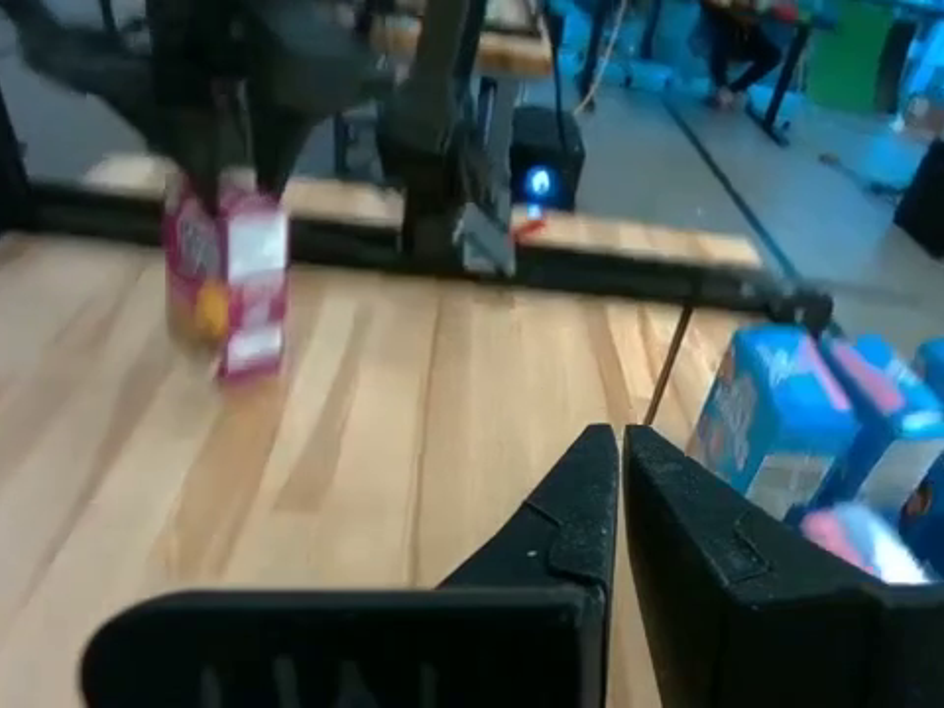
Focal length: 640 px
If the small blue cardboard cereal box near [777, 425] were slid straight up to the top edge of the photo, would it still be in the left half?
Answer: no
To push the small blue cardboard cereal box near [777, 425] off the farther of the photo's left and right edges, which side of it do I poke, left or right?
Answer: right
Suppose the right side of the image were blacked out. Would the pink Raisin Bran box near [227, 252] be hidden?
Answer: no
